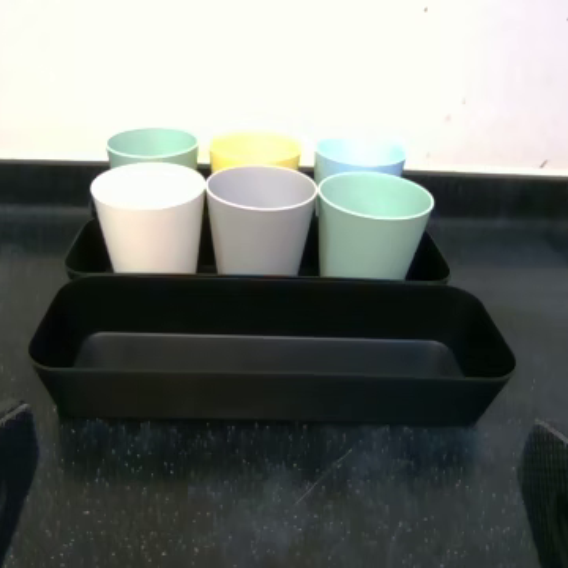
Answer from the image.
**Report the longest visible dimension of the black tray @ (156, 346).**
259 millimeters.

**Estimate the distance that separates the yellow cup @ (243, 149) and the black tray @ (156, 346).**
168 millimeters.

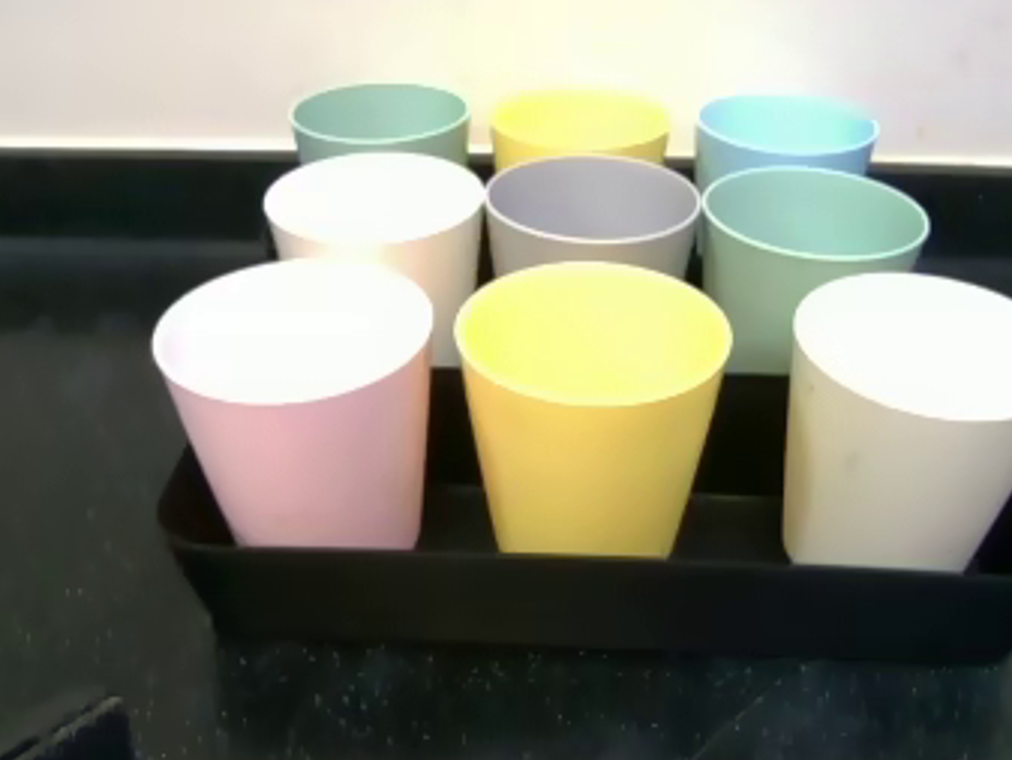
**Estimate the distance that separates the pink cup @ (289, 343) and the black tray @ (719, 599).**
142 millimeters.

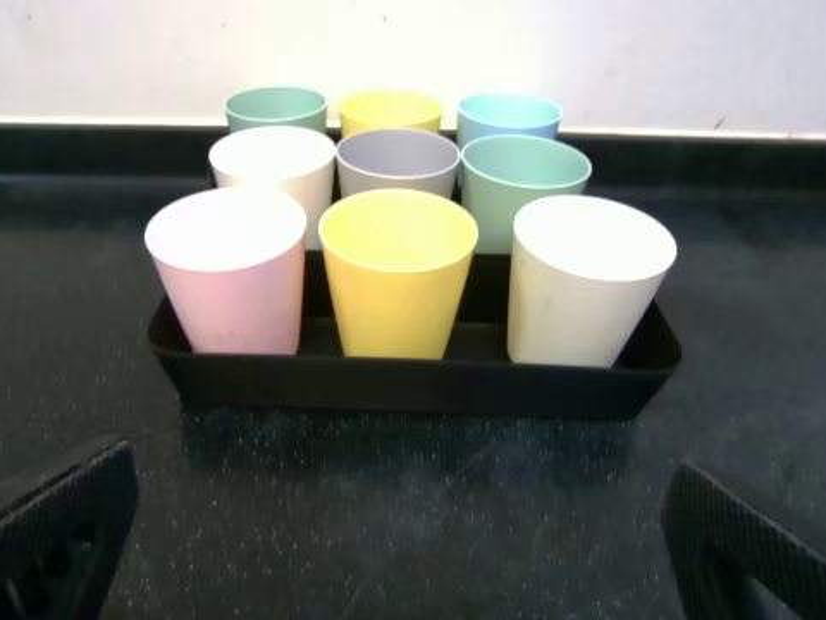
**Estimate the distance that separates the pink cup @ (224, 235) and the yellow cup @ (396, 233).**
90 millimeters.

